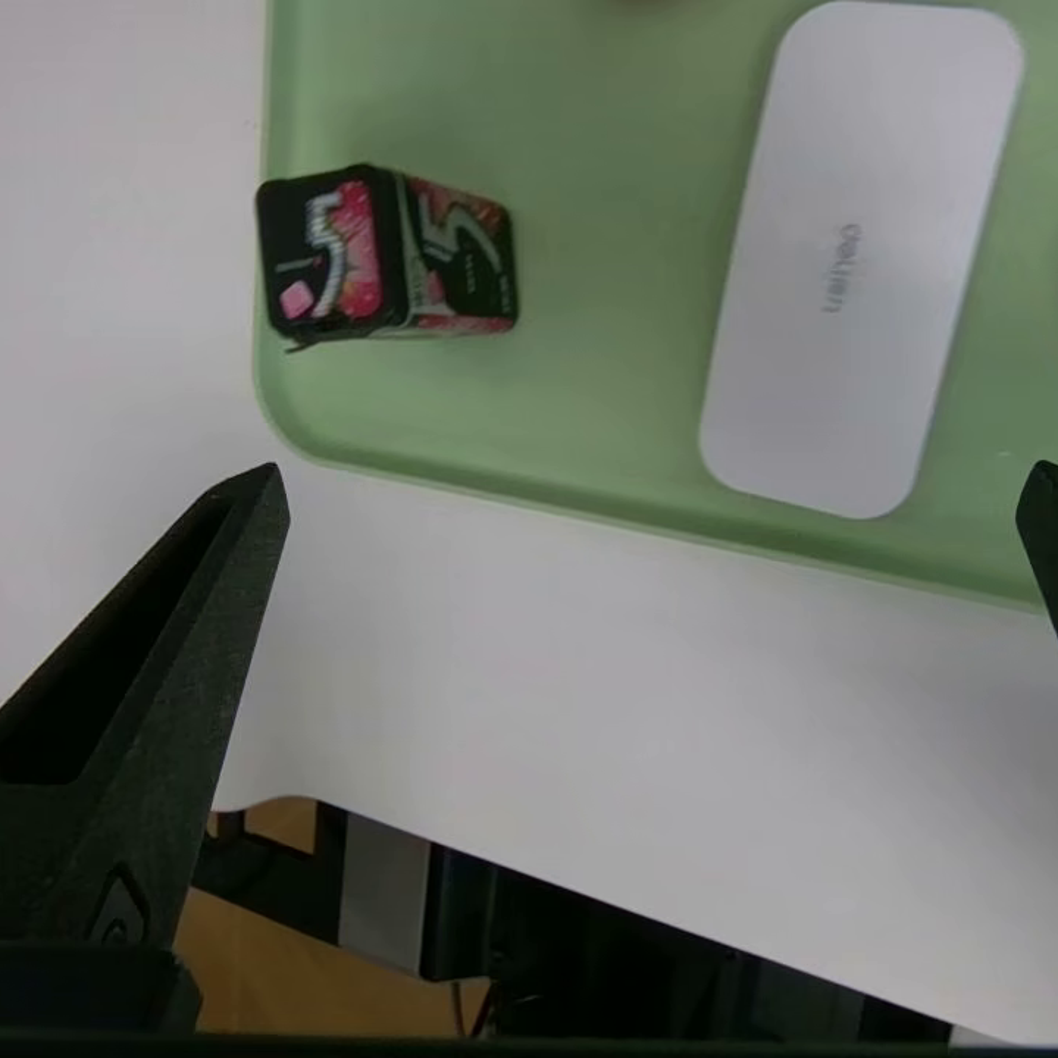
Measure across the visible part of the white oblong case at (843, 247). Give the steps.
True span ≈ 6.1 cm
Endpoints: (736, 222), (968, 277)
Span in the image = √((968 - 736)² + (277 - 222)²) = 238 px
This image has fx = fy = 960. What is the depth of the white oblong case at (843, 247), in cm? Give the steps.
Distance = focal length × true span / span in the image = 960 × 6.1 / 238 = 24.6 cm
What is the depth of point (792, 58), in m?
0.25
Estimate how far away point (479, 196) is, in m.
0.32
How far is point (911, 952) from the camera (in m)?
0.30
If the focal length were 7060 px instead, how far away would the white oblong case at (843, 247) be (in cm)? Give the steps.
Distance = focal length × true span / span in the image = 7060 × 6.1 / 238 = 180.9 cm
